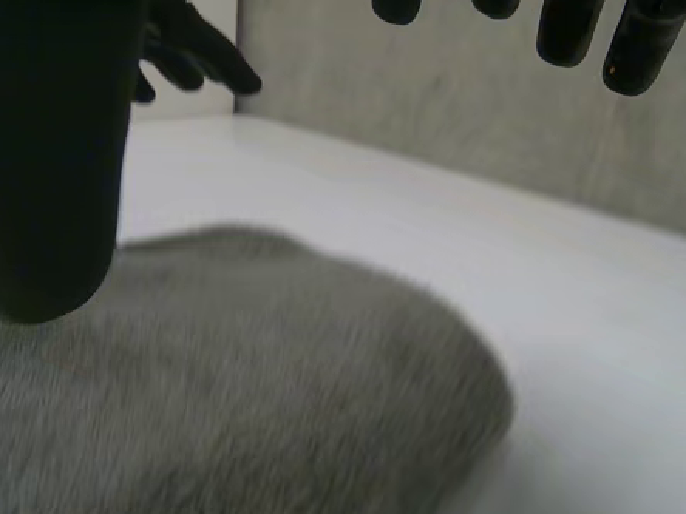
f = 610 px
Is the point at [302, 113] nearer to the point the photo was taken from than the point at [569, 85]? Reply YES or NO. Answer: NO
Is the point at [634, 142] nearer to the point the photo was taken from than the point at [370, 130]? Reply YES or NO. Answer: YES
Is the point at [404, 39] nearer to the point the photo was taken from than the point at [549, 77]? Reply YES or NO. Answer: NO
